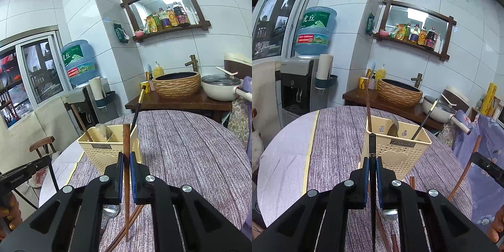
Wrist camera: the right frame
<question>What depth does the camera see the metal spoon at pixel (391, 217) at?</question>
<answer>20.0 centimetres.</answer>
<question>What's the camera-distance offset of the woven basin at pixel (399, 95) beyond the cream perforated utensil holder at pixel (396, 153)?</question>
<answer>55.2 centimetres.</answer>
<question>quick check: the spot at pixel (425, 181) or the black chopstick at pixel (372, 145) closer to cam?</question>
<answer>The black chopstick at pixel (372, 145).</answer>
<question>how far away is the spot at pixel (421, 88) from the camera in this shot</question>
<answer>112.8 centimetres.</answer>
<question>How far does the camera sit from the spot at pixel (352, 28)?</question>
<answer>64.2 centimetres.</answer>
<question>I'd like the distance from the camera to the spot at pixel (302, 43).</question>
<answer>51.5 centimetres.</answer>
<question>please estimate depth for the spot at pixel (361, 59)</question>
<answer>92.5 centimetres.</answer>
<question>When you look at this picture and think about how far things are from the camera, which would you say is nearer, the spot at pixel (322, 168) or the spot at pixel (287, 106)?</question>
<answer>The spot at pixel (322, 168).</answer>
